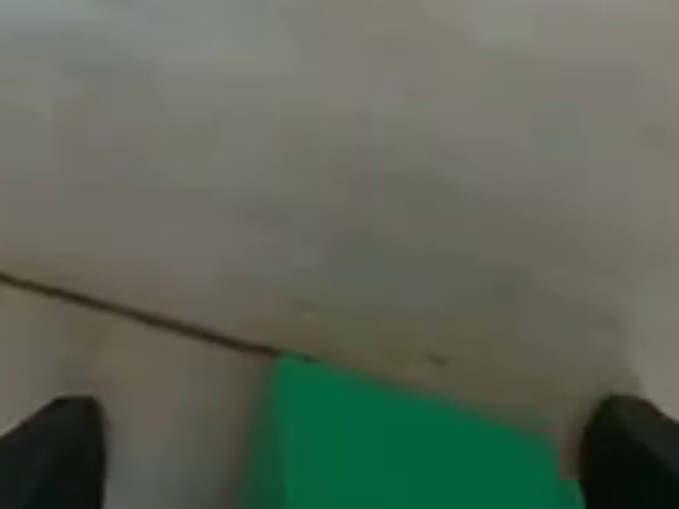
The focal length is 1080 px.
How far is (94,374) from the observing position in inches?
4.07

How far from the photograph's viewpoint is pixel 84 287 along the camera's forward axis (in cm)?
10.0

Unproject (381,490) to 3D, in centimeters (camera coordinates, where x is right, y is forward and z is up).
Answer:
(0.3, 8.8, -1.9)

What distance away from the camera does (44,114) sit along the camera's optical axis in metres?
0.093

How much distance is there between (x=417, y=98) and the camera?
3.72 inches

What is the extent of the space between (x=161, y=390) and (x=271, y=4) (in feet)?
0.127

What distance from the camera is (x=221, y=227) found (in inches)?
3.86

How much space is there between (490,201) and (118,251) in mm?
34

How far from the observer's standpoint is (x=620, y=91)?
9.6 cm

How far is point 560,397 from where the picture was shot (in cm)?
10.8

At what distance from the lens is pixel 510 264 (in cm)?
10.2

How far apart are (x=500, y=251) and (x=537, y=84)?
16mm

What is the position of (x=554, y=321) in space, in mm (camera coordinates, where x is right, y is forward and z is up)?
(20, 104, -6)

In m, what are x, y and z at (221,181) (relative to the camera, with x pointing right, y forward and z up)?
(-0.011, 0.096, 0.007)

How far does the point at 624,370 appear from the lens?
0.107 metres

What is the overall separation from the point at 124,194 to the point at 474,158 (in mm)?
31
